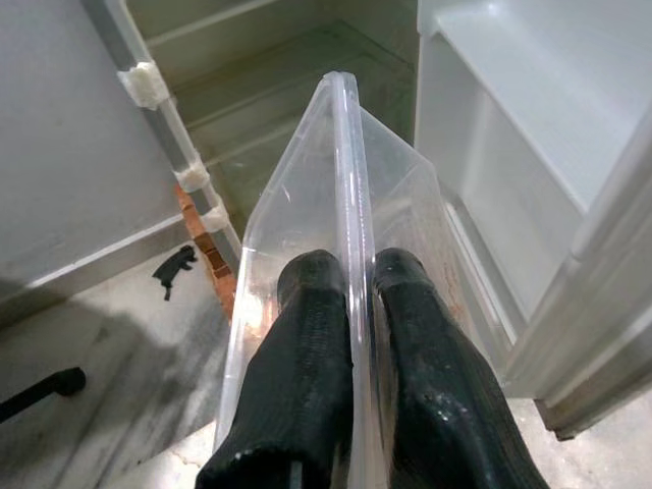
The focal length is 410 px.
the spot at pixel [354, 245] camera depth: 9.7 centimeters
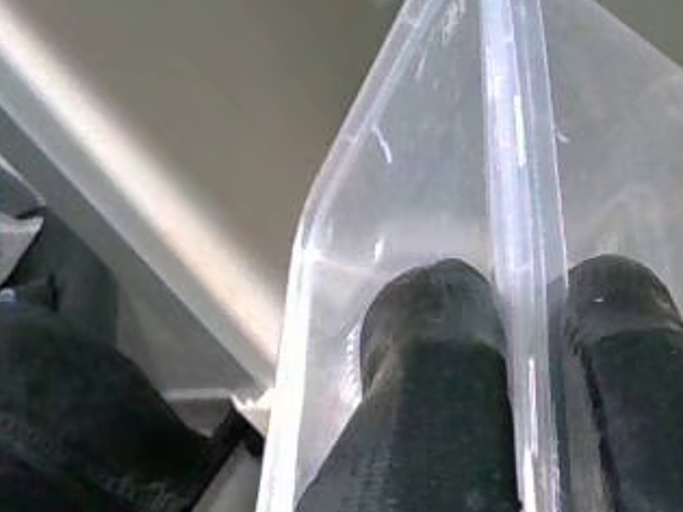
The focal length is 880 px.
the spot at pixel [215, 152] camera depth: 30.2 centimeters
